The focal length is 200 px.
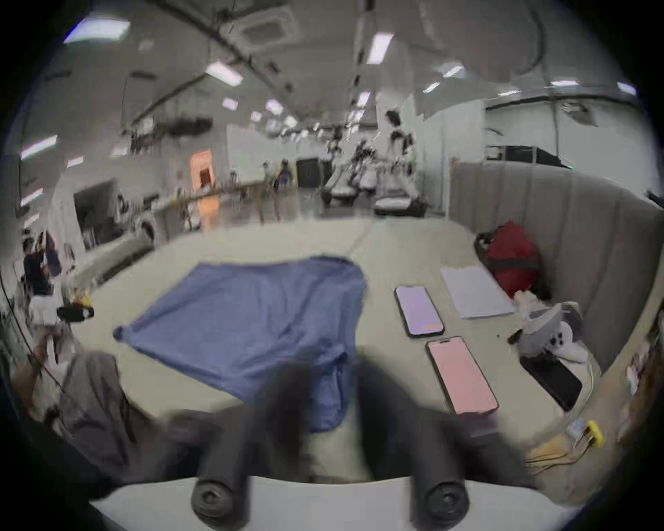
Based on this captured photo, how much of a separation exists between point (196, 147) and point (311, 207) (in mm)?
5846

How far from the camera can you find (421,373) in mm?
265

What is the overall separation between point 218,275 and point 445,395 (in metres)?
0.698

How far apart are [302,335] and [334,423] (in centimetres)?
17.3

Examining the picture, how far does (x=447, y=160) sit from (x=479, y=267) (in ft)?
9.609

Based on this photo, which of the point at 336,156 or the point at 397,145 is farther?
the point at 336,156

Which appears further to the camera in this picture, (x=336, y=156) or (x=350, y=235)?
(x=336, y=156)

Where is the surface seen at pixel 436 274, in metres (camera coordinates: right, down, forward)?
(0.297, 0.025, 0.510)

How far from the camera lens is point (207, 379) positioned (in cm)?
25.3

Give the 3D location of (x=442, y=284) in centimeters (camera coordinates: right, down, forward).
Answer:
(29.0, 5.0, 46.3)

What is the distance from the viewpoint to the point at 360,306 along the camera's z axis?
16.83 inches

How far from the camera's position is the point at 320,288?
0.489 m

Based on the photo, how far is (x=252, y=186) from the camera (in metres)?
1.817

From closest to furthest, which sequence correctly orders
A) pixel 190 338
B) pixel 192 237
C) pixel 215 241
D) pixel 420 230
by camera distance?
pixel 190 338 → pixel 420 230 → pixel 215 241 → pixel 192 237

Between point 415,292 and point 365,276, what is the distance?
0.497ft

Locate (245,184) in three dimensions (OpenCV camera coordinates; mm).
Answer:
(-893, -832, 1782)

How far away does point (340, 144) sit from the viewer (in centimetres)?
336.0

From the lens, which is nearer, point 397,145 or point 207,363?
point 207,363

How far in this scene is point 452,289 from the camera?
0.437m

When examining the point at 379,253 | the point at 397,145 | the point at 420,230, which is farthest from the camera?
the point at 397,145

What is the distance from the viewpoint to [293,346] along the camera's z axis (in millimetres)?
332

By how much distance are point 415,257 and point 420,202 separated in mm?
2029

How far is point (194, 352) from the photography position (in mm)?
302
